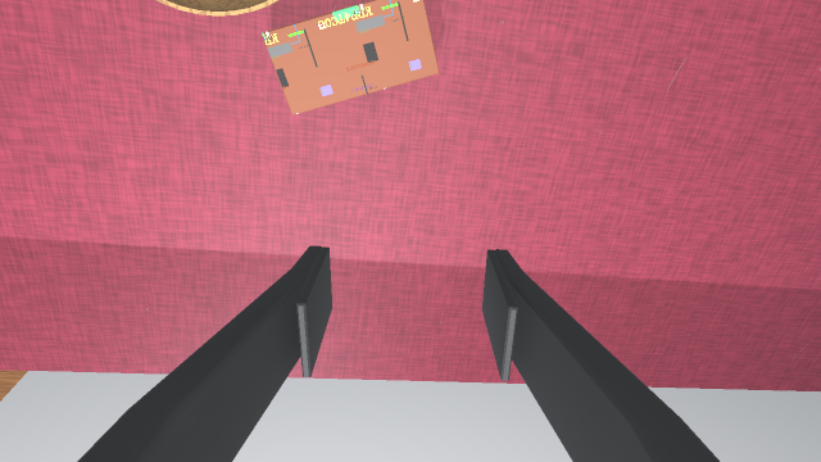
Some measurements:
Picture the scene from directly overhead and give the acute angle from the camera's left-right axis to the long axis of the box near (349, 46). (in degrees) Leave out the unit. 15
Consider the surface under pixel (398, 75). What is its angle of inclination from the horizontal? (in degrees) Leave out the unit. 0
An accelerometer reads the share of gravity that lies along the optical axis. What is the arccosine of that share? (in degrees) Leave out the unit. 27
